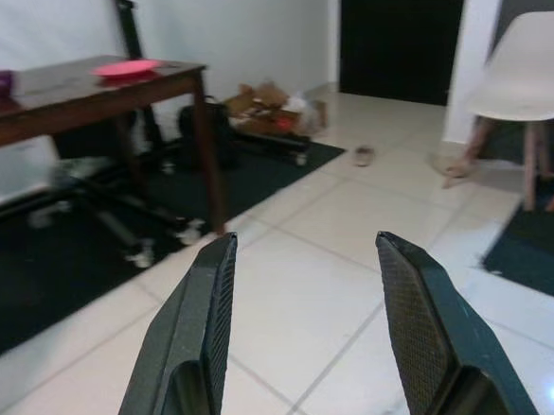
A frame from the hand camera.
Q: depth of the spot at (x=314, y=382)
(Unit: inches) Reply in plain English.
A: The estimated depth of the spot at (x=314, y=382) from the camera is 35.9 in.
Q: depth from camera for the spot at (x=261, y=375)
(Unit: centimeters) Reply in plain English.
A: The spot at (x=261, y=375) lies at roughly 93.3 cm from the camera.
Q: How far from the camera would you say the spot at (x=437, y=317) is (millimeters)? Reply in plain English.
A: The distance from the camera to the spot at (x=437, y=317) is 74 mm.
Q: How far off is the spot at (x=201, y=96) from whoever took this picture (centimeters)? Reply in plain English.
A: The distance between the lens and the spot at (x=201, y=96) is 112.6 cm.
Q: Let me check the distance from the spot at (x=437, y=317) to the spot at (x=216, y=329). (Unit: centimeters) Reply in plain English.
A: The distance of the spot at (x=437, y=317) from the spot at (x=216, y=329) is about 4.3 cm.
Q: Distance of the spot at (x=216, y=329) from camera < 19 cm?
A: Yes.
